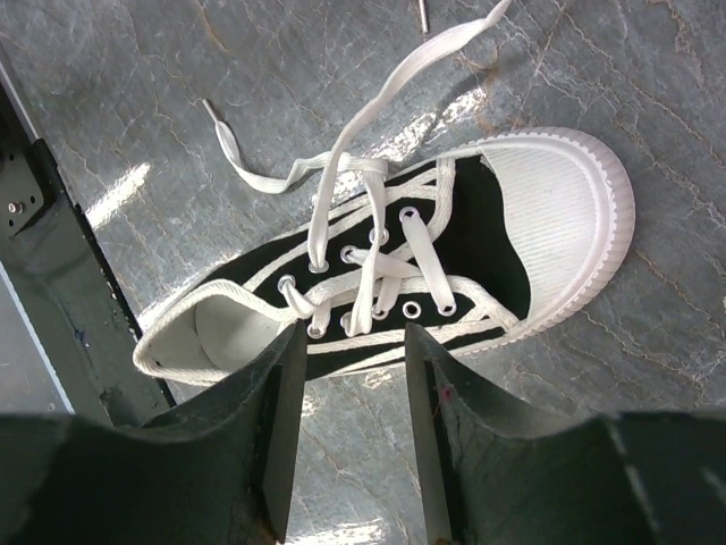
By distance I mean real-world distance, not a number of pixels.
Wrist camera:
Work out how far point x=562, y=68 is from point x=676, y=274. 0.107 meters
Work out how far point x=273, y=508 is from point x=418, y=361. 0.047 meters
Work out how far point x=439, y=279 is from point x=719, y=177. 0.126 meters
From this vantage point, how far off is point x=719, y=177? 0.186 meters
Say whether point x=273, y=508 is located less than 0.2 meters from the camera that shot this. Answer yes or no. Yes
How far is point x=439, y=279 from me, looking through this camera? 0.190 meters
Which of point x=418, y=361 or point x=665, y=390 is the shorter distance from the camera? Point x=418, y=361
